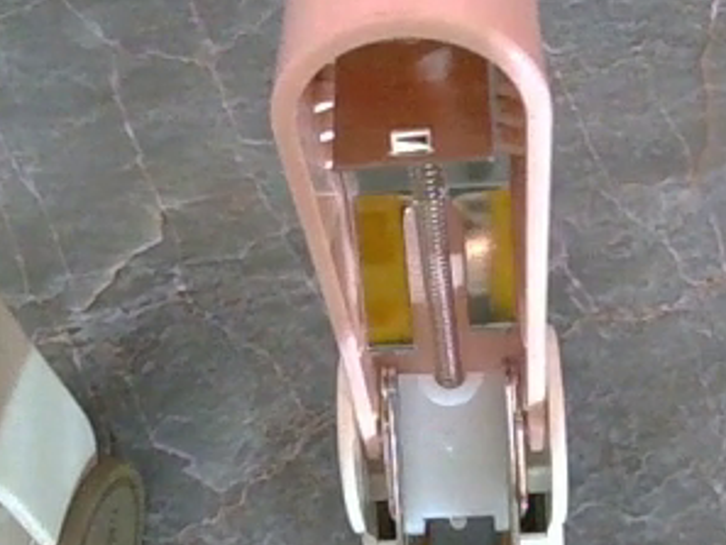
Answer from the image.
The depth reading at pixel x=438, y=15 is 2.7 in.
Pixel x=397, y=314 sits 4.1 in from the camera.
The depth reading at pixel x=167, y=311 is 5.6 in.
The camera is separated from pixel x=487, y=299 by 4.0 in.
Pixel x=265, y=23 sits 5.6 in from the camera.
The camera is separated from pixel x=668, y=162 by 5.3 in.
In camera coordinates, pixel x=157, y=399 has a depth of 5.6 in.
